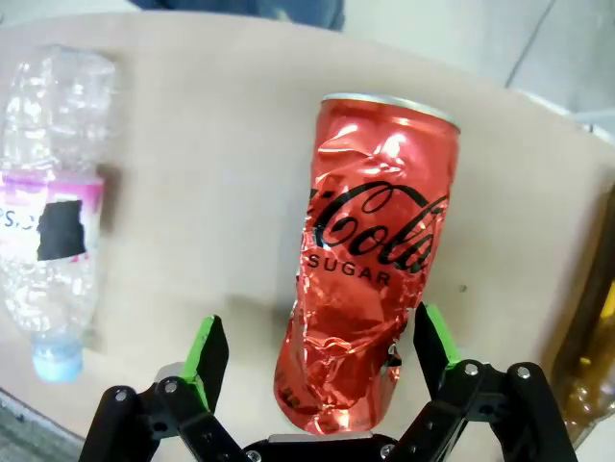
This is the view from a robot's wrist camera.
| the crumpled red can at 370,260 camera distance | 0.107 meters |
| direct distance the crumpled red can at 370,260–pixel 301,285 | 0.025 meters |
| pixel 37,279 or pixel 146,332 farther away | Pixel 146,332 |
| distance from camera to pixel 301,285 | 0.117 meters |
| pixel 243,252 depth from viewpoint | 0.155 meters |
